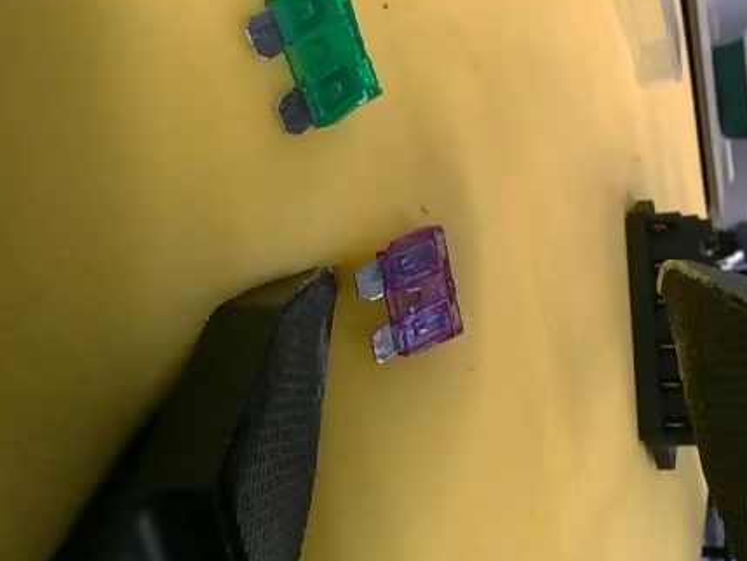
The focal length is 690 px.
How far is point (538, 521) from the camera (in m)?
0.15
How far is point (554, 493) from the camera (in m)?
0.16
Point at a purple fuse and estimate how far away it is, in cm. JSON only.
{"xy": [410, 274], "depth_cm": 10.0}
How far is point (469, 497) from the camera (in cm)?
12.1
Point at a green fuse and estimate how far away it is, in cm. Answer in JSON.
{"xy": [310, 23], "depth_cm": 8.7}
